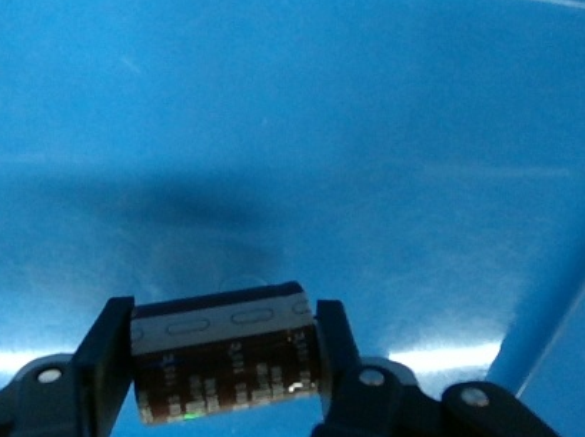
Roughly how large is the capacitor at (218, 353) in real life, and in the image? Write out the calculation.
Physical size ≈ 4.4 cm
Edges: (134, 367), (316, 338)
Apparent size = sqrt((316 - 134)^2 + (367 - 338)^2) = 184 px
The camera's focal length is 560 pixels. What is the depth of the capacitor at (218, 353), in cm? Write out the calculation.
Depth = focal length * physical size / apparent size = 560 * 4.4 / 184 = 13.4 cm
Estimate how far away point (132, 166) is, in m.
0.156
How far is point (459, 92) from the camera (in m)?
0.150
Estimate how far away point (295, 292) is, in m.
0.142
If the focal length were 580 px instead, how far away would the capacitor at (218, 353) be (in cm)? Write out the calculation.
Depth = focal length * physical size / apparent size = 580 * 4.4 / 184 = 13.9 cm
